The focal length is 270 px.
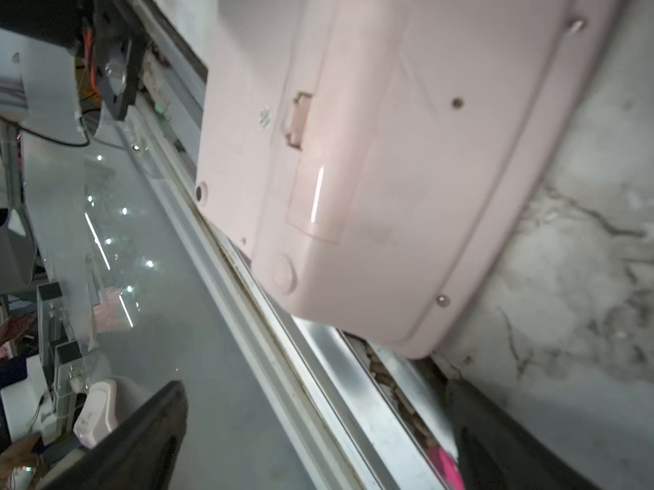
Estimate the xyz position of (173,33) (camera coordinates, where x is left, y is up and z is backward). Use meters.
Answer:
(0.099, 0.127, -0.170)

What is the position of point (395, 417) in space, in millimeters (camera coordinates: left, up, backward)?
(-27, -66, -114)

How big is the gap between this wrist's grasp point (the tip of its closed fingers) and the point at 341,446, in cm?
5.5

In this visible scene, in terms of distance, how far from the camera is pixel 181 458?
25.2 centimetres

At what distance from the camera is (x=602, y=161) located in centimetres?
7.2

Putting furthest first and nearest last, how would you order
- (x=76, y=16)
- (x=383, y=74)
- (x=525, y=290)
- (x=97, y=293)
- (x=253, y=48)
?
(x=97, y=293)
(x=76, y=16)
(x=253, y=48)
(x=525, y=290)
(x=383, y=74)

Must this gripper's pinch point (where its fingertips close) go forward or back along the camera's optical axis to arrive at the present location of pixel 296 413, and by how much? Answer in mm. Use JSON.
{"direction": "forward", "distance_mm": 50}

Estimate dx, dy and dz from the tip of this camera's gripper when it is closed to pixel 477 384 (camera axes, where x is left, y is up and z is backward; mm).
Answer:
(-56, 6, -2)

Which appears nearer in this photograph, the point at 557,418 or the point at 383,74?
the point at 383,74

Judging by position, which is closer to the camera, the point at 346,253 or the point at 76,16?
the point at 346,253

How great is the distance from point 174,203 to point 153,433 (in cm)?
14.6

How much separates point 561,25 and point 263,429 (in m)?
0.21

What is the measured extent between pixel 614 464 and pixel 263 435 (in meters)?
0.16

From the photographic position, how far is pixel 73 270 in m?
0.40

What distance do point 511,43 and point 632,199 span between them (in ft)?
0.15

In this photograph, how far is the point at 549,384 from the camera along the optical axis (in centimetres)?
8.5

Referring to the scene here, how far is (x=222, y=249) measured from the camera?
16.6 centimetres

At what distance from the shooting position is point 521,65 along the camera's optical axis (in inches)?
2.66

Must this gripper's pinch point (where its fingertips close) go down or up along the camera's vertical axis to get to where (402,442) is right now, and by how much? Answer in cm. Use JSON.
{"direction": "down", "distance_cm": 2.5}

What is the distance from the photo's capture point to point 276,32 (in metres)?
0.10

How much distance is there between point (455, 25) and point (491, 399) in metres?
0.10

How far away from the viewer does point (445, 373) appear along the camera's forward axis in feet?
0.34

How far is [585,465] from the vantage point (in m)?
0.08

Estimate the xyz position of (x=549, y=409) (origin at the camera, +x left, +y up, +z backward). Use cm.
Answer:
(-6.6, -4.6, -8.6)

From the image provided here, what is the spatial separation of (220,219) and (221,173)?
0.068 feet

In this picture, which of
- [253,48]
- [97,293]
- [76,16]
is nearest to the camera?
[253,48]

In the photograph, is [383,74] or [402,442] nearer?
[383,74]
